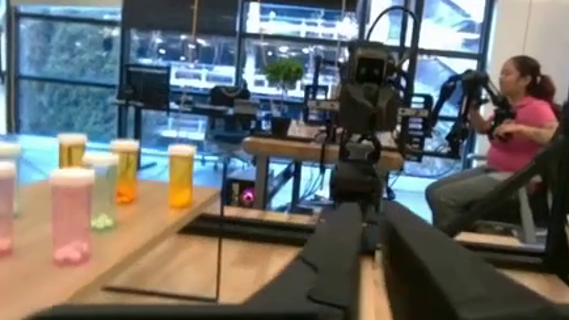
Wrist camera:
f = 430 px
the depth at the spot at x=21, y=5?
442 centimetres

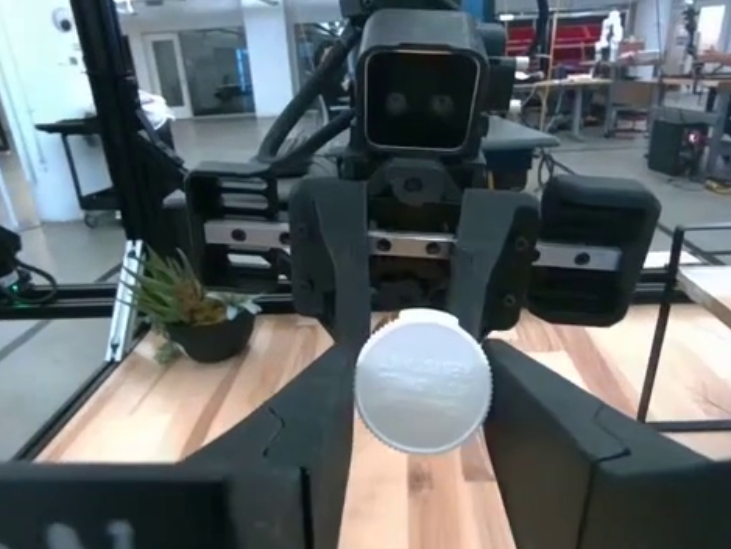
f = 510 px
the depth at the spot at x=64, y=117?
363 centimetres

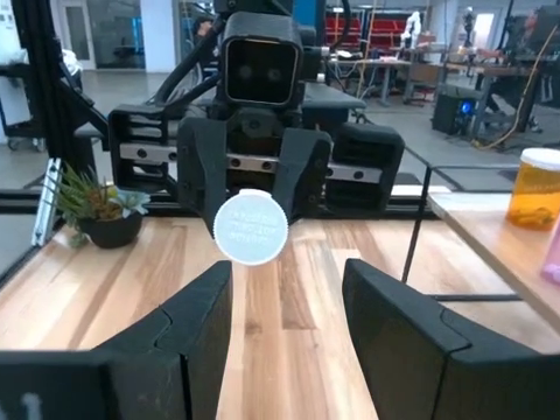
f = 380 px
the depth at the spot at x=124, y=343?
6 centimetres

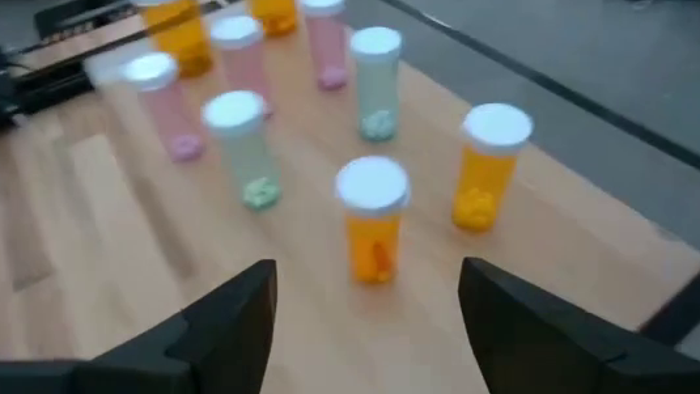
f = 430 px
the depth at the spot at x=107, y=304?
36 centimetres

